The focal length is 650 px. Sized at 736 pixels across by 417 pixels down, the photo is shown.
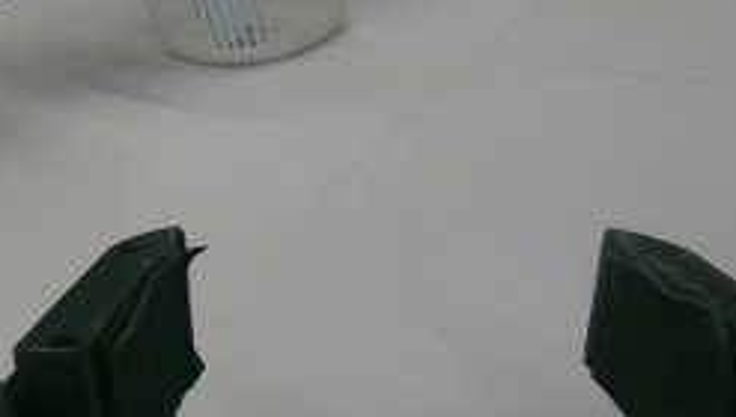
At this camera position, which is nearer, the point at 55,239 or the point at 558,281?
the point at 558,281

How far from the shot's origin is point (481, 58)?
336mm

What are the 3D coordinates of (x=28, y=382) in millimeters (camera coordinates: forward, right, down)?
(66, -36, 18)

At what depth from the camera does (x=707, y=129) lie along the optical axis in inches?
10.01

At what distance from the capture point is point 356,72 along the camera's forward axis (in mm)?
345

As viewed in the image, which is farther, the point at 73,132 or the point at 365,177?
the point at 73,132

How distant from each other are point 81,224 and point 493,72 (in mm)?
201

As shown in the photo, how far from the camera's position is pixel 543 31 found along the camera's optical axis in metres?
0.350

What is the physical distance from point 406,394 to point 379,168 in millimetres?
114

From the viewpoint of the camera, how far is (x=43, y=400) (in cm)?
6.6

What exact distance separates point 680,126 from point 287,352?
17.7 centimetres

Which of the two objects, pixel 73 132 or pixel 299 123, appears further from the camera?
pixel 73 132

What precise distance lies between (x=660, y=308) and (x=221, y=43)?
0.325 metres

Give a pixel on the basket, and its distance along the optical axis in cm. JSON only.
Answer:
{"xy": [284, 1], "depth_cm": 36.0}

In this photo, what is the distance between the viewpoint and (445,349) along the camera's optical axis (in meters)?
0.187

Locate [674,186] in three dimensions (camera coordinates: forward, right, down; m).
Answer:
(0.231, 0.106, -0.007)

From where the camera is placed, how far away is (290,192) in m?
0.263

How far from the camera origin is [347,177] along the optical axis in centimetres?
26.6
